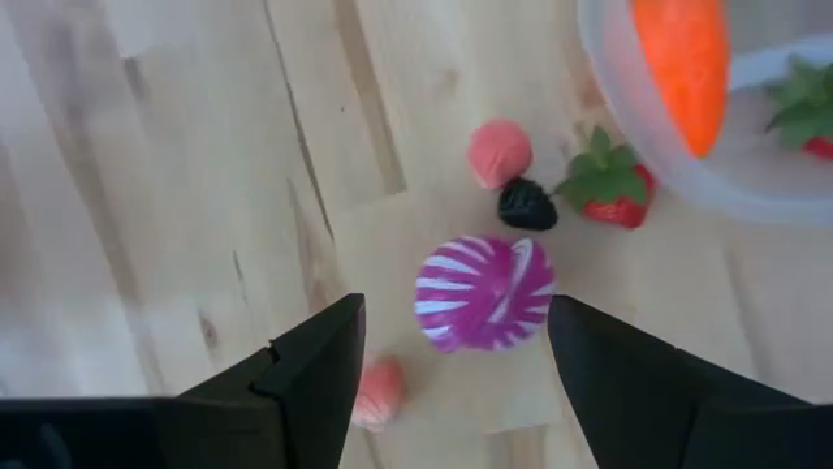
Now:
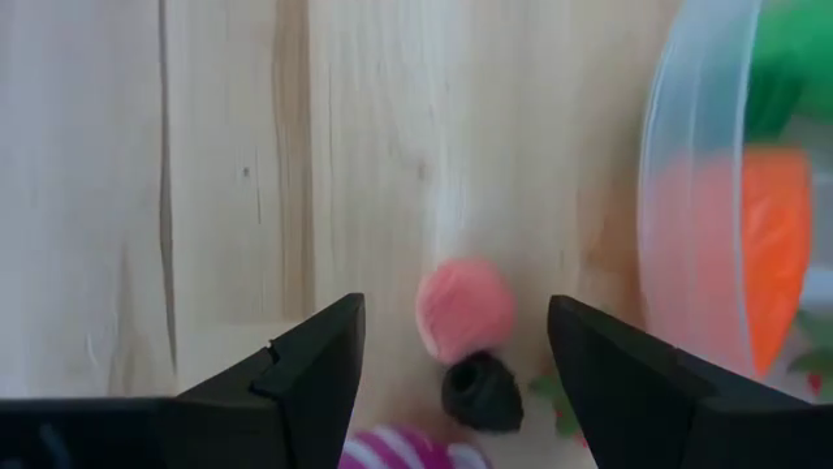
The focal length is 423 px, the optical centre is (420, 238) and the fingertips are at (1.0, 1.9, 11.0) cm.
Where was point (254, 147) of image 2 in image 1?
[343, 92]
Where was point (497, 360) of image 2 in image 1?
[527, 179]
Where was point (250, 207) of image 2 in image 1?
[350, 130]
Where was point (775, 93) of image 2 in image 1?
out of view
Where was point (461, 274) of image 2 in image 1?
[490, 132]
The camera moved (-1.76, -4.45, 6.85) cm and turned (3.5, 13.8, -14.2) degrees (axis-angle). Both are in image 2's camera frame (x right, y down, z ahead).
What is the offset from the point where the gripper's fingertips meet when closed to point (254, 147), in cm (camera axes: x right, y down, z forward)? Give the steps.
In image 1: (343, 92)
Lens distortion: small
With the camera's turn undone = (343, 92) rotated by (-3.5, -13.8, 14.2) degrees = (273, 84)
Shift in y = 84 − 147 = -63 px
Pixels from centre = 84 − 238 = -154 px
Depth = (focal length × move down − pixels from centre × move ahead) ÷ shift = (423 × (-4.45) − (-154) × 6.85) ÷ (-63) = (-1882.35 − (-1054.9)) ÷ (-63) = -827.45 ÷ (-63) = 13.1 cm
Right of the camera = (x − centre x) × depth ÷ focal length = (254 − 420) × 13.1 ÷ 423 = -5.1 cm
Down from the camera = (y − centre y) × depth ÷ focal length = (147 − 238) × 13.1 ÷ 423 = -2.8 cm
From the fingertips = (right, down, depth) − fingertips = (-5.1, -2.8, 13.1) − (1.0, 1.9, 11.0) = (-6.1, -4.7, 2.1) cm
Between the fingers? no
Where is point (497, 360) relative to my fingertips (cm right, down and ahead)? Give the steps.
In image 1: (527, 179)
Lens distortion: small
With the camera's turn undone = (527, 179) rotated by (-3.5, -13.8, 14.2) degrees = (431, 221)
Shift in y = 221 − 360 = -139 px
Pixels from centre = 221 − 238 = -17 px
Depth = (focal length × move down − pixels from centre × move ahead) ÷ shift = (423 × (-4.45) − (-17) × 6.85) ÷ (-139) = (-1882.35 − (-116.45)) ÷ (-139) = -1765.9 ÷ (-139) = 12.7 cm
Right of the camera = (x − centre x) × depth ÷ focal length = (497 − 420) × 12.7 ÷ 423 = 2.3 cm
Down from the camera = (y − centre y) × depth ÷ focal length = (360 − 238) × 12.7 ÷ 423 = 3.7 cm
From the fingertips = (right, down, depth) − fingertips = (2.3, 3.7, 12.7) − (1.0, 1.9, 11.0) = (1.3, 1.8, 1.7) cm
Between the fingers? no
